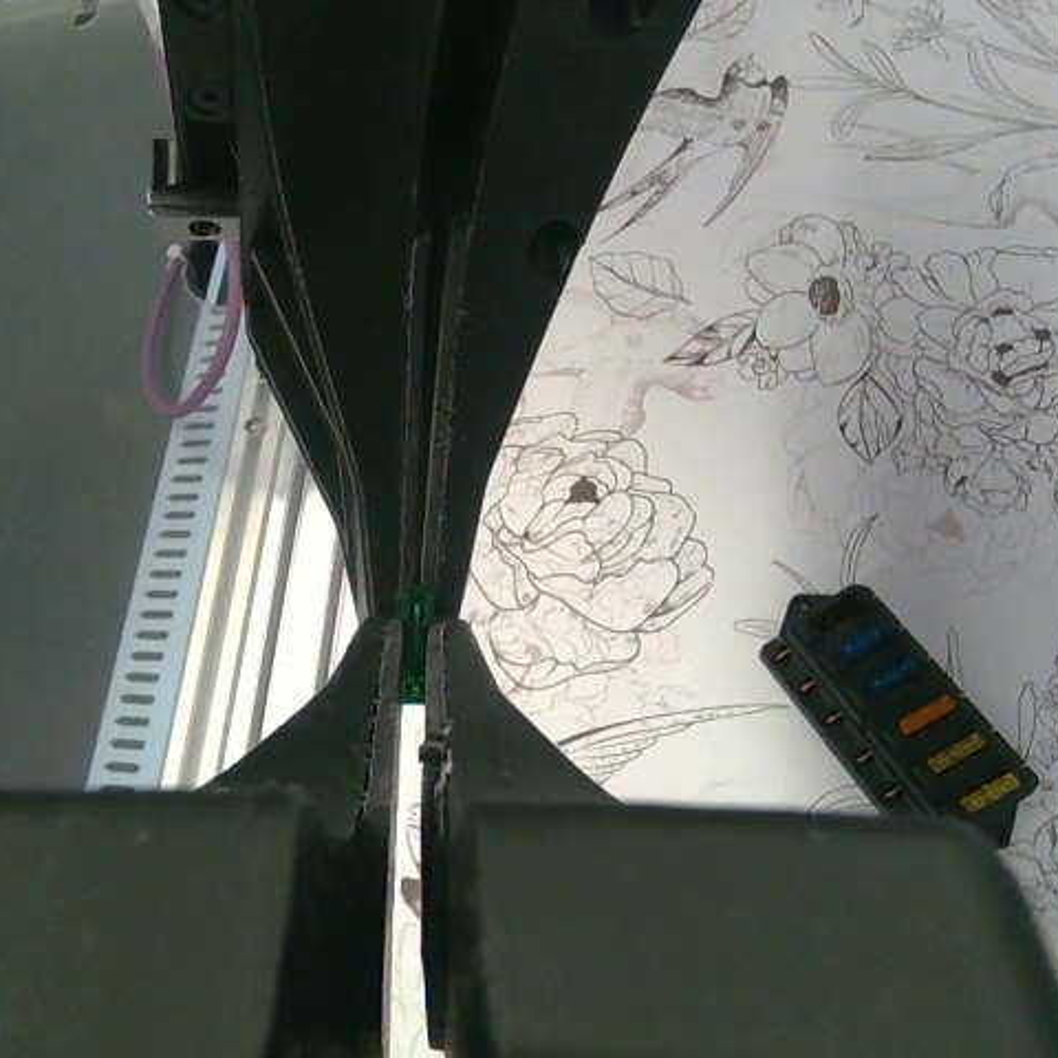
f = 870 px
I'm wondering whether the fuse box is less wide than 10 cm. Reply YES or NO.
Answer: YES
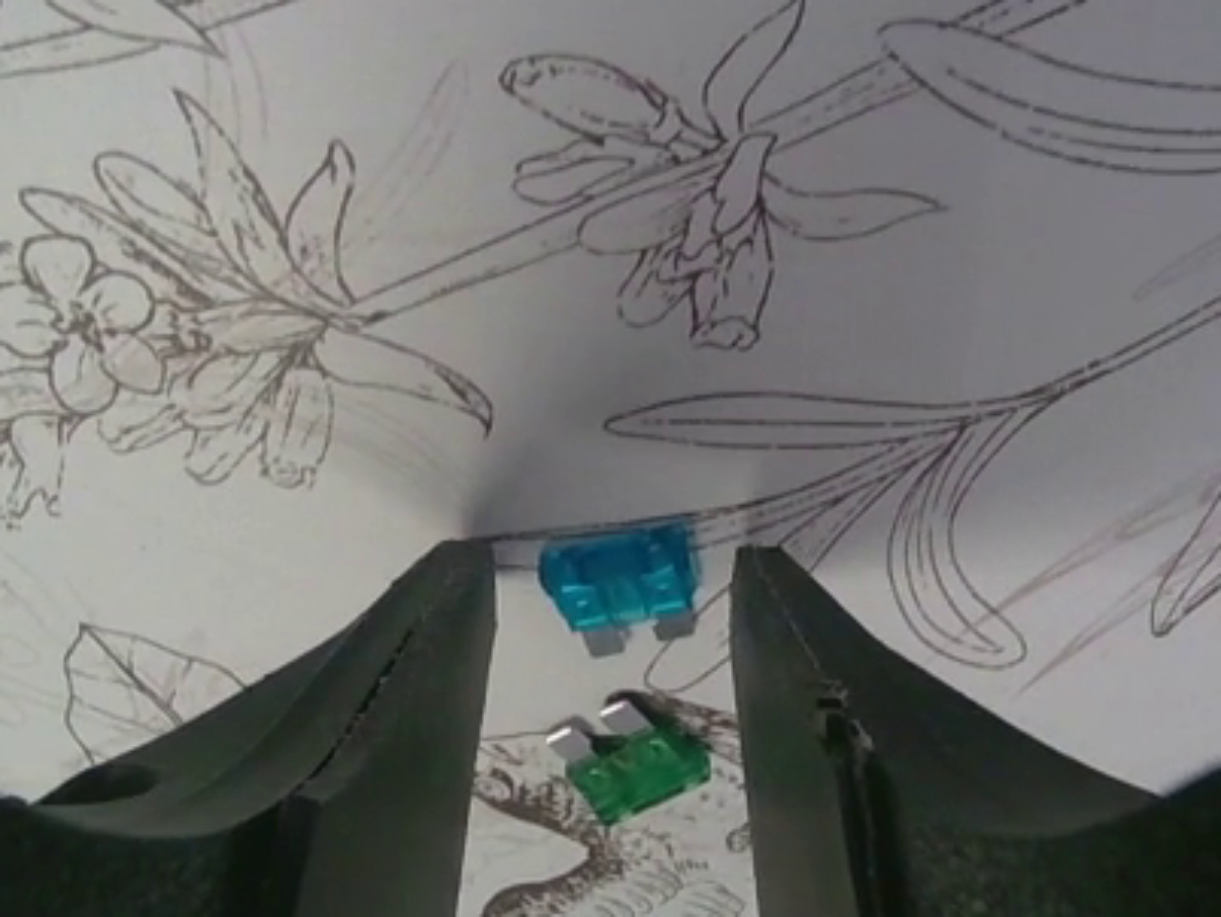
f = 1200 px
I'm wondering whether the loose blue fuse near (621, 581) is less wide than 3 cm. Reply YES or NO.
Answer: YES
